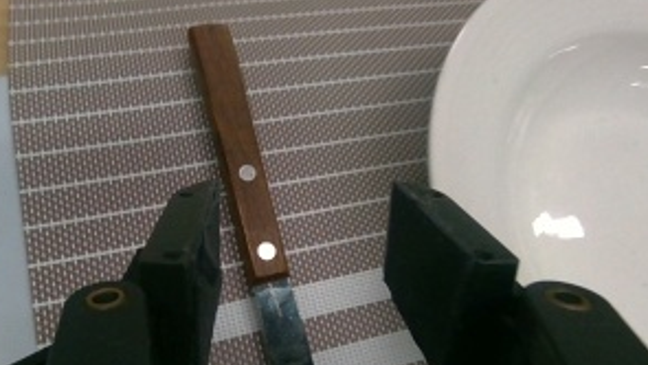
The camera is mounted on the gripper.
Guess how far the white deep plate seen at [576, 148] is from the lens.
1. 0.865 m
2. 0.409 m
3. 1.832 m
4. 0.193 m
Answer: 4
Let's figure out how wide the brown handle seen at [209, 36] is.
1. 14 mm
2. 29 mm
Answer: 1
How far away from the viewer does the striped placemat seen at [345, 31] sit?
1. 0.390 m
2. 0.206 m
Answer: 2
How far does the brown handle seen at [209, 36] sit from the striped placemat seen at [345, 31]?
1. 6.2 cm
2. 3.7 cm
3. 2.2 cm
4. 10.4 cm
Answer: 1
